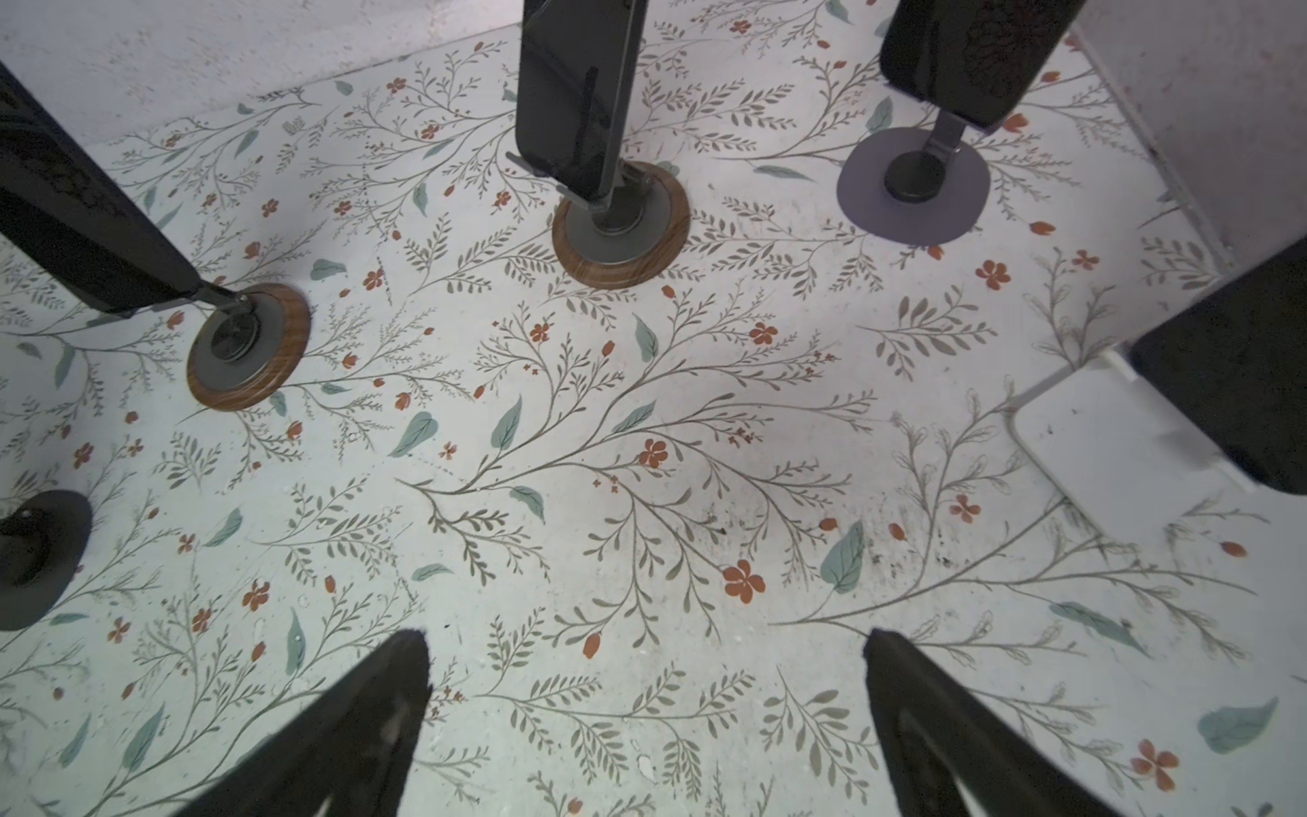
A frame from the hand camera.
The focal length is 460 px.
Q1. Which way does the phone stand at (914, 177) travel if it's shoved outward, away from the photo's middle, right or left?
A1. right

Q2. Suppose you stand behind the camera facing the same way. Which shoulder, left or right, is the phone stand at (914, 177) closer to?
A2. right

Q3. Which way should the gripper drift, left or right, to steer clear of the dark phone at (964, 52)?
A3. left

